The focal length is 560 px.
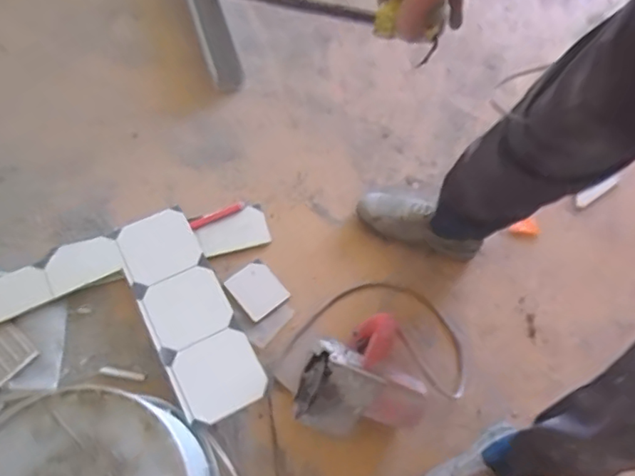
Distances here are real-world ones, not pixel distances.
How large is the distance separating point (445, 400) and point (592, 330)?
0.353m

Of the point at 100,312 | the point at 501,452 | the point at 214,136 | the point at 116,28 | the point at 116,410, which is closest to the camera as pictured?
the point at 116,410

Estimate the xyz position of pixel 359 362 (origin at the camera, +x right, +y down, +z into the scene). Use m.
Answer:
(0.069, 0.205, 0.927)

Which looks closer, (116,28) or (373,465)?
(373,465)

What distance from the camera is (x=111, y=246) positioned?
1063 millimetres

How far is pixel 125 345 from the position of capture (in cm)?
101.7

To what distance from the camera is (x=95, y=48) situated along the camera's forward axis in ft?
4.265

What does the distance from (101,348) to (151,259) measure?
0.612 ft

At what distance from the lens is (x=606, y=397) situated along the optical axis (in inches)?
27.27

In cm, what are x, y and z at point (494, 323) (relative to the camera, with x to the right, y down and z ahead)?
(35.4, 17.2, 114.0)

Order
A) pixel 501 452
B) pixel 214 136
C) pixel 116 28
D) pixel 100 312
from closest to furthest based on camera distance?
pixel 501 452, pixel 100 312, pixel 214 136, pixel 116 28

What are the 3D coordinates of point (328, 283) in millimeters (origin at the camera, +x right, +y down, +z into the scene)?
(21, 89, 1106)

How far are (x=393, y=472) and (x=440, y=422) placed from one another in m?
0.121

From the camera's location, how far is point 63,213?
1.090 metres

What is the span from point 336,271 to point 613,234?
1.951ft

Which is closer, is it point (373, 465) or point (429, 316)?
point (373, 465)

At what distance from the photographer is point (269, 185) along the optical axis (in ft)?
3.802

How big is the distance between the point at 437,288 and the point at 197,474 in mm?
567

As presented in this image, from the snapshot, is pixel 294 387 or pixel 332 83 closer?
pixel 294 387

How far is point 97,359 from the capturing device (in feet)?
3.282

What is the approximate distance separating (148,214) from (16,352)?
344mm

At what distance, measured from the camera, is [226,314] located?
3.325ft

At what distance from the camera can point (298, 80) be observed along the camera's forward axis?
50.28 inches
